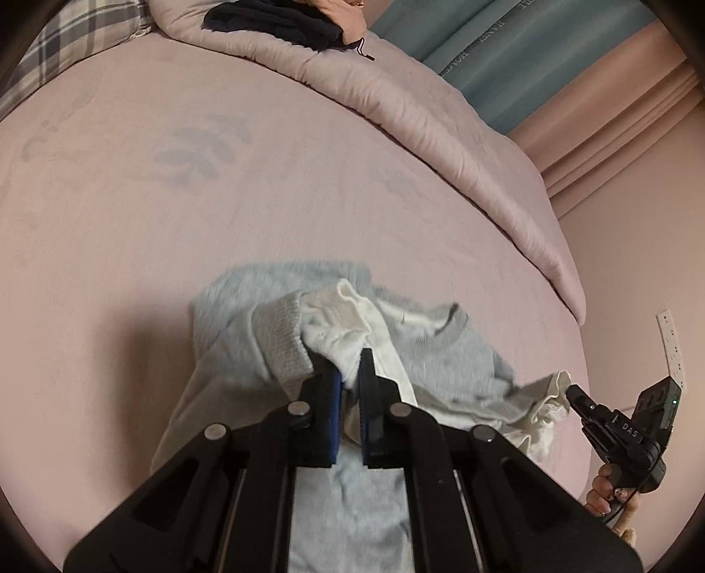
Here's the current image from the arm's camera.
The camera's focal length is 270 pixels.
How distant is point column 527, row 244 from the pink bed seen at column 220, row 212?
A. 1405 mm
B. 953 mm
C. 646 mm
C
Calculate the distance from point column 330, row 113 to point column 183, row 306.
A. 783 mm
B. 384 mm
B
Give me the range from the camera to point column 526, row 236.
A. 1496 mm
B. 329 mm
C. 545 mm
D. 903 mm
C
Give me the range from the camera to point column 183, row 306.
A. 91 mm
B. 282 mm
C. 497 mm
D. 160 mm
D
